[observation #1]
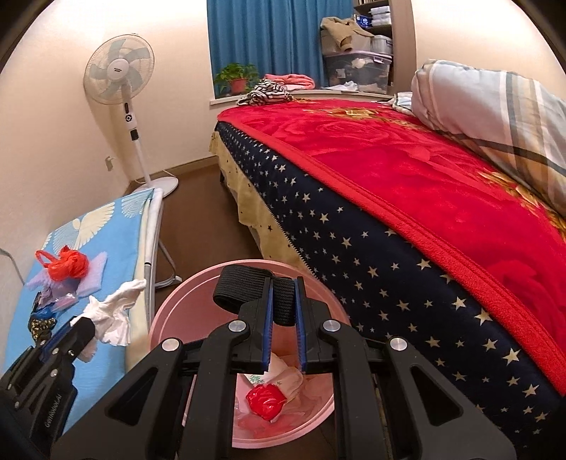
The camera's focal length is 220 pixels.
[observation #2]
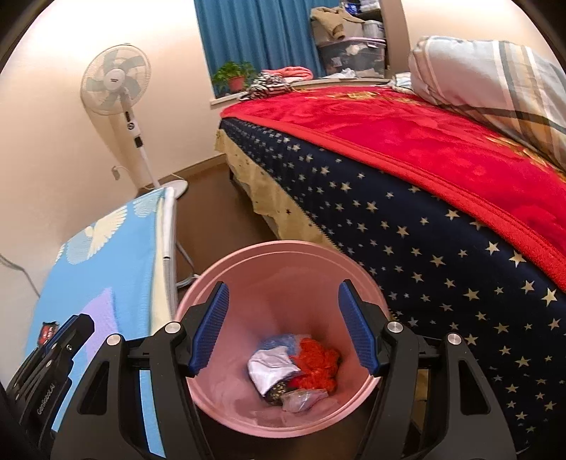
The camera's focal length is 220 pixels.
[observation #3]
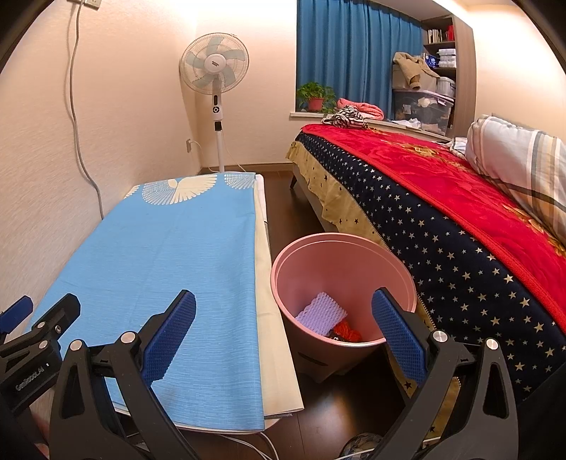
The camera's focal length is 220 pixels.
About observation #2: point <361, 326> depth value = 3.0 inches
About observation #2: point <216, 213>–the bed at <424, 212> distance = 42.0 inches
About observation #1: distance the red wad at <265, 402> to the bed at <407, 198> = 16.9 inches
